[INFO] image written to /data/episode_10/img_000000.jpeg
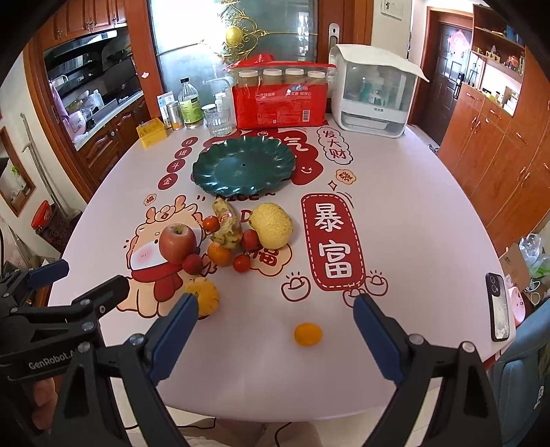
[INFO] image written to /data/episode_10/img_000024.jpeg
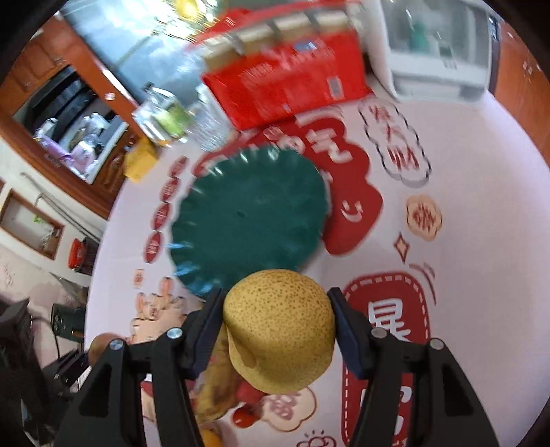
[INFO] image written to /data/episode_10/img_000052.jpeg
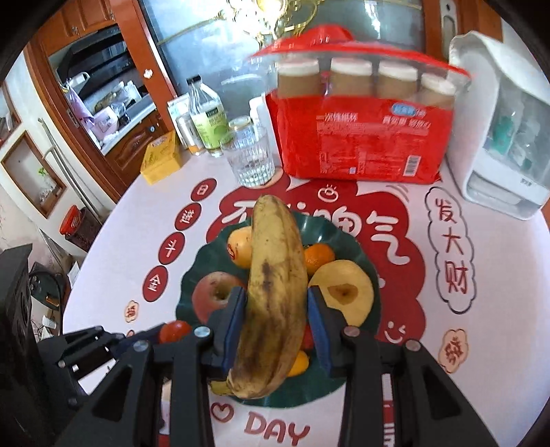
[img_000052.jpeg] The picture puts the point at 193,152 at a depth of 47.4 centimetres.
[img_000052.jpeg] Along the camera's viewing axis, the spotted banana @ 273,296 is 10.8 centimetres out.
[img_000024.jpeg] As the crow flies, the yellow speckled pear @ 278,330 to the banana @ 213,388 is 14.2 centimetres.
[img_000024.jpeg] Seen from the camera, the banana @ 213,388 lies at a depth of 15.9 centimetres.
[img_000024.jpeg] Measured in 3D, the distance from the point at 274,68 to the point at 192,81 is 31.8 centimetres.
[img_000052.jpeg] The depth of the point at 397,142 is 23.9 centimetres.
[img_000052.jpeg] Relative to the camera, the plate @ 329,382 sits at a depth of 16.4 centimetres.
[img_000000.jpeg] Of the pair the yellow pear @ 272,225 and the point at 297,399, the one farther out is the yellow pear @ 272,225.
